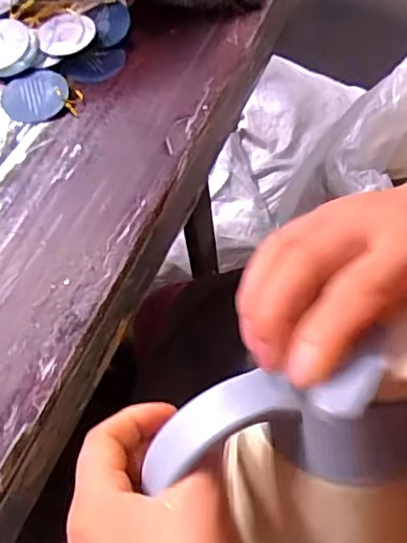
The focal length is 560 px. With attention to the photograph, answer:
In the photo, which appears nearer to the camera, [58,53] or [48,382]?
[48,382]

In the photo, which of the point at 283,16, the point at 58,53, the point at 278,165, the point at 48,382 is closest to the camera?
the point at 48,382

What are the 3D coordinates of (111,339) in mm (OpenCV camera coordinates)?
(-64, 52, 419)

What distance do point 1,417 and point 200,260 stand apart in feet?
0.94

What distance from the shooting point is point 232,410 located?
239 mm

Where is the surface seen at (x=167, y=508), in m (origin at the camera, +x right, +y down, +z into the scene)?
(-0.013, 0.098, 0.226)

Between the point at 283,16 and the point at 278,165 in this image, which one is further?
the point at 278,165

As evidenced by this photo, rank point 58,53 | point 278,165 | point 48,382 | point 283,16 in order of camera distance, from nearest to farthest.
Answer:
point 48,382 → point 58,53 → point 283,16 → point 278,165

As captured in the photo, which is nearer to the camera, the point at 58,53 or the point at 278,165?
the point at 58,53

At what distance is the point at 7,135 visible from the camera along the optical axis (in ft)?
1.57

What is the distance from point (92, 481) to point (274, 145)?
78.9cm

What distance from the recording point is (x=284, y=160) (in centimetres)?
93.5

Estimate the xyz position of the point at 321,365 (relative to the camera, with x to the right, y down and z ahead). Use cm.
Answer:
(4.4, 3.5, 19.6)

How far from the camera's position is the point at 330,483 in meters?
0.24

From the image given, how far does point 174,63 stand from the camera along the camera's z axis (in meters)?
0.52

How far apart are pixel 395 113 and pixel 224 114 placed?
20.2 centimetres

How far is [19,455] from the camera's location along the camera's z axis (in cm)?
35.2

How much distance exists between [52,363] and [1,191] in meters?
0.15

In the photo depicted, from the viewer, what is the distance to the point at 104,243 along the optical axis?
0.42 meters

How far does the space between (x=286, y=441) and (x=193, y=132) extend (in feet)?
0.96

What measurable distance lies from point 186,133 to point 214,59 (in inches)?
3.75

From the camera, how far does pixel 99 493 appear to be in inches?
9.45

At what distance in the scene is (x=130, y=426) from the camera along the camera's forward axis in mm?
276
